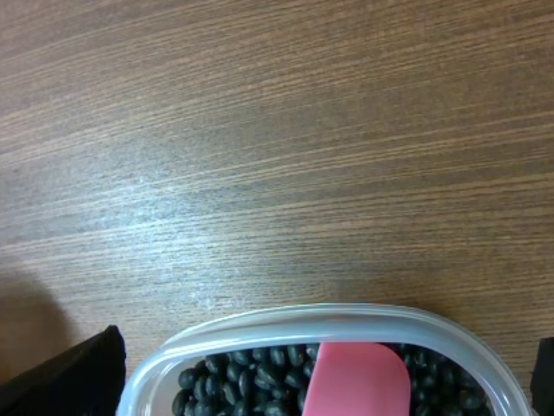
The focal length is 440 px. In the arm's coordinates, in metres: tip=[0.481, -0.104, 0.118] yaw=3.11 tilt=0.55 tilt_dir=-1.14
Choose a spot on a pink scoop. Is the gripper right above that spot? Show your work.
Pink scoop: at (357, 400)
Where the gripper would land: (382, 305)
Offset right in the image ≈ -0.007 m
Offset up in the image ≈ -0.031 m
Image right, in the arm's axes = (cos(yaw), sin(yaw)) = (cos(3.11), sin(3.11)) = (-1.000, 0.032)
Image up, in the arm's axes = (-sin(yaw), cos(yaw)) = (-0.032, -1.000)
Move = offset right · image right + offset up · image up = -0.007 · (-1.000, 0.032) + (-0.031) · (-0.032, -1.000) = (0.008, 0.031) m
New position = tip + move = (0.481, -0.104) + (0.008, 0.031) = (0.489, -0.073) m
Length of the move = √(0.008² + 0.031²) = 0.032 m
Lined up (within 0.02 m)? 0.032 ≥ 0.02, so no
